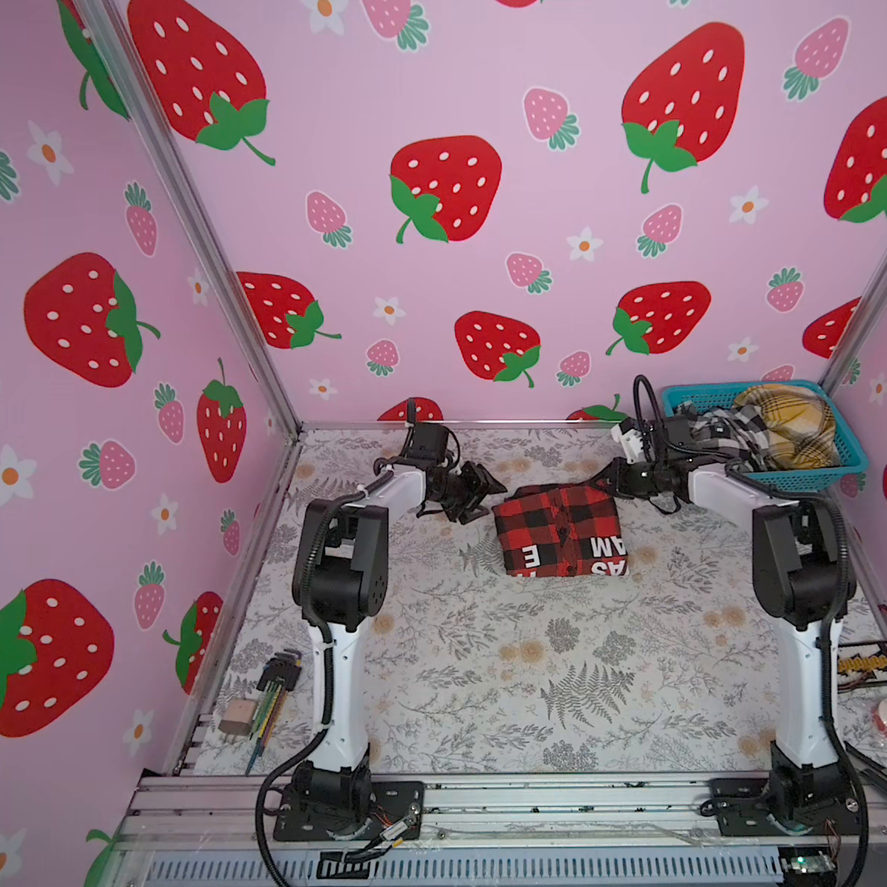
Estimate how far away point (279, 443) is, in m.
1.244
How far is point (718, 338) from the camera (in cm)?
110.4
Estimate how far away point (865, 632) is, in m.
0.925
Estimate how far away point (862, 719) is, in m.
0.834
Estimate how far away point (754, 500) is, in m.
0.666
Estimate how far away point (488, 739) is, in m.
0.820
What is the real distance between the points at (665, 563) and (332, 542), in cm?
62.3
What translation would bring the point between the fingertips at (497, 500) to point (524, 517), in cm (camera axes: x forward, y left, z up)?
-5.8, -5.1, -2.9
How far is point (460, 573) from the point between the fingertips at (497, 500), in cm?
15.7
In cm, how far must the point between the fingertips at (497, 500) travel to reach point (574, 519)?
15.8
